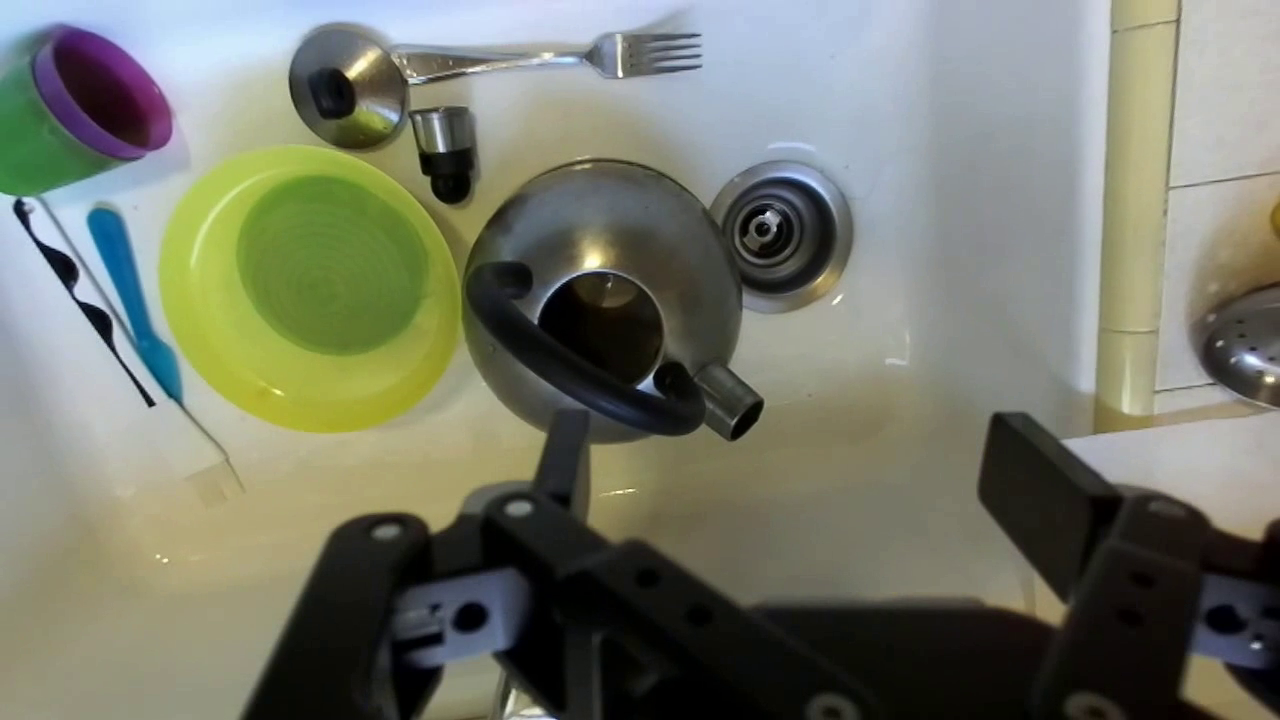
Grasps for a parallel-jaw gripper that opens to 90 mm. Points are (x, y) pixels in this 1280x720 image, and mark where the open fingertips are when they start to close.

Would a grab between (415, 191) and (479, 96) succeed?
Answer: Yes

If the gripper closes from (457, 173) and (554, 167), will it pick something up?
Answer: No

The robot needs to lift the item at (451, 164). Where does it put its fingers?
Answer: [[409, 159], [488, 151]]

